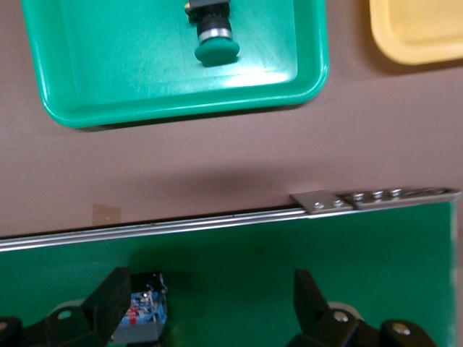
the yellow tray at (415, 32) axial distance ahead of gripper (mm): 107
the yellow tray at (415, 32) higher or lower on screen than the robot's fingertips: higher
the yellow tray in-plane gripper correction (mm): right 176, then up 178
